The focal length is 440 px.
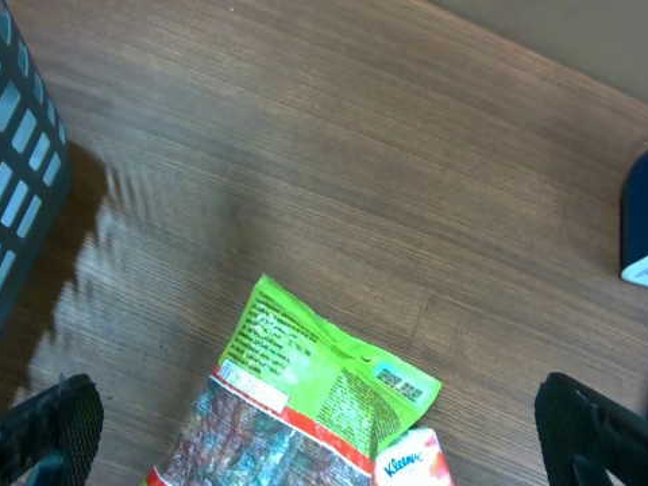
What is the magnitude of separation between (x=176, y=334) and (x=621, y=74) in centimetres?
48.2

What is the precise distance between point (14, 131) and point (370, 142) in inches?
10.08

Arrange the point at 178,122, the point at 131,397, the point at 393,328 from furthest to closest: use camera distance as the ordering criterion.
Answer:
the point at 178,122 > the point at 393,328 > the point at 131,397

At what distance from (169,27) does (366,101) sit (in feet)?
0.613

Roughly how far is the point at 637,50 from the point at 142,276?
48.1 centimetres

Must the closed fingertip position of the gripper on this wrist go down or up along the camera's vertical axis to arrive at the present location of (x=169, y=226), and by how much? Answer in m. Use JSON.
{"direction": "up", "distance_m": 0.047}

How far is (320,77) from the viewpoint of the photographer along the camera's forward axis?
0.393 metres

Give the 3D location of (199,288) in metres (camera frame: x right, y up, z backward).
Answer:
(-0.091, -0.033, -0.318)

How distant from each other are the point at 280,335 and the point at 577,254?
0.269 meters

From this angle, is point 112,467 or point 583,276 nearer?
point 112,467

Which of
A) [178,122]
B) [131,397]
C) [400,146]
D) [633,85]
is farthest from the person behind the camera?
[633,85]

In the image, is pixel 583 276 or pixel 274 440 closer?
pixel 274 440

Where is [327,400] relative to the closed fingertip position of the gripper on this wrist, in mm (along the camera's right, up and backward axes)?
(4, -63, -174)

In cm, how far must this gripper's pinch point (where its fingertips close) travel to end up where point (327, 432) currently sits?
18.7

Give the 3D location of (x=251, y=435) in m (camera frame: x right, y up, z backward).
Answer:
(-0.045, -0.119, -0.268)

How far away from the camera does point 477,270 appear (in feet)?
1.174

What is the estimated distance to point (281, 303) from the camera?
292mm

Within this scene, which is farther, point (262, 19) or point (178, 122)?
point (262, 19)

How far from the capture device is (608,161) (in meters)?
0.414

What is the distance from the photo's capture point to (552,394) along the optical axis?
0.296ft

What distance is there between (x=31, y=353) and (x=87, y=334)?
3.6cm

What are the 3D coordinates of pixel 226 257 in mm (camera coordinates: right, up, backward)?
(-74, -11, -329)

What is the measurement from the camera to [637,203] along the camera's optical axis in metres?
0.370

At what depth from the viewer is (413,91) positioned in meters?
0.404

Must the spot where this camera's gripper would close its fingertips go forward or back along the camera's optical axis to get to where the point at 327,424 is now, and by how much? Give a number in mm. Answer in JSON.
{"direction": "forward", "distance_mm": 170}

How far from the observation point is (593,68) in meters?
0.441

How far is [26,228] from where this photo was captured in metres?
0.266
